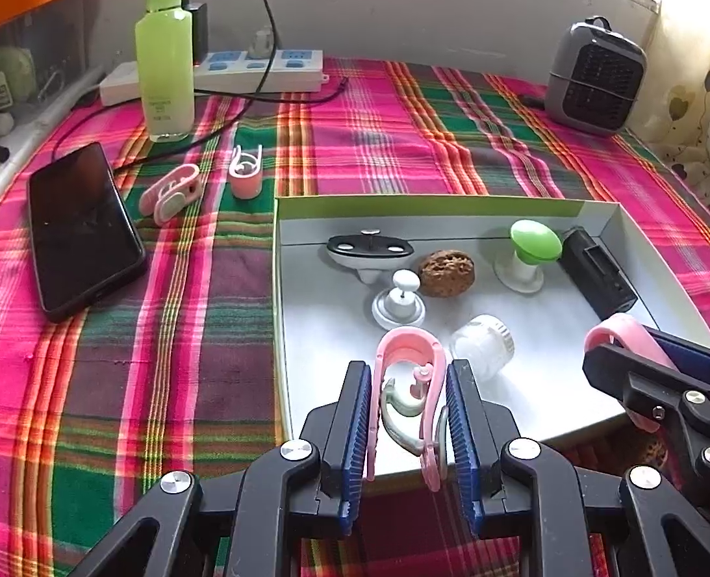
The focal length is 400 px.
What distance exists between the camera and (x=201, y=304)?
0.658ft

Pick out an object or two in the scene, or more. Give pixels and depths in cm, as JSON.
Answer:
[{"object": "phone", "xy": [80, 232], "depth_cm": 21.0}, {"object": "tablecloth", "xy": [200, 349], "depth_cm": 18.2}, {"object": "bottle", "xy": [164, 64], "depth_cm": 24.9}]

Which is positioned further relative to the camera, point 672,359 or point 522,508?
point 672,359

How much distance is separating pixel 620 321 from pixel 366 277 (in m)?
0.127

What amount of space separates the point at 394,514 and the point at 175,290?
0.511 feet

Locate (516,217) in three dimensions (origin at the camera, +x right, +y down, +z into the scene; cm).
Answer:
(10.2, -4.5, 23.7)

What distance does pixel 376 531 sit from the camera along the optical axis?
0.138 meters

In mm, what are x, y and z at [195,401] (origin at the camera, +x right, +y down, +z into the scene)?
(-73, 51, 166)

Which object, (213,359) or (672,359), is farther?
(213,359)

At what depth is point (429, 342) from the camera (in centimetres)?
12.0

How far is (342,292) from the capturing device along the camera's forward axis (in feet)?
0.691

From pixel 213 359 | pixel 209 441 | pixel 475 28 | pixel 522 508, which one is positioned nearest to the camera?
pixel 522 508

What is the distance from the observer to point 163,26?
227mm

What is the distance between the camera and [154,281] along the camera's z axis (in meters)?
0.206

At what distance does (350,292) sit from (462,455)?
13.8cm

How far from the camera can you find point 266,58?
37.3cm

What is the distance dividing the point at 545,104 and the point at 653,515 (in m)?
0.472

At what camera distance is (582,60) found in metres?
0.335
